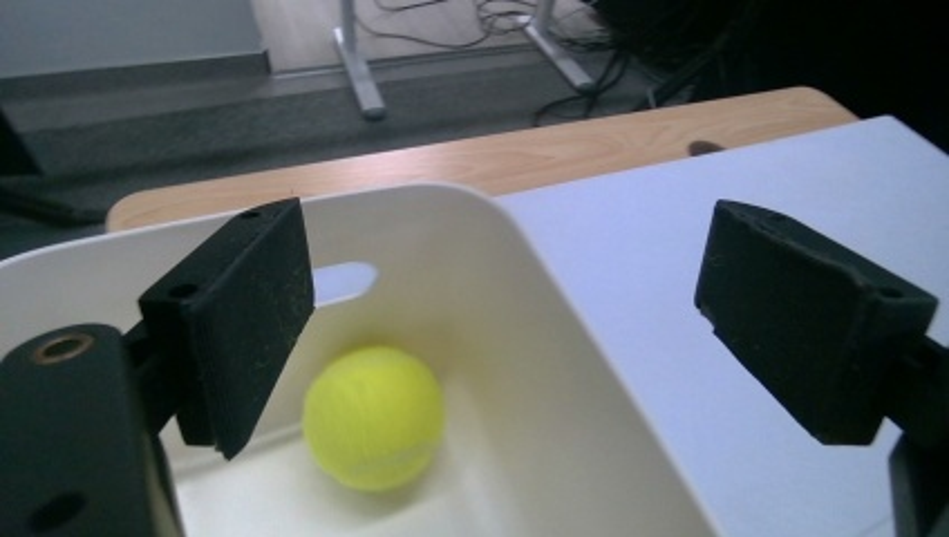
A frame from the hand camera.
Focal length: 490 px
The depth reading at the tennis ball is twenty-one centimetres.
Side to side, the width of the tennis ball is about six centimetres.
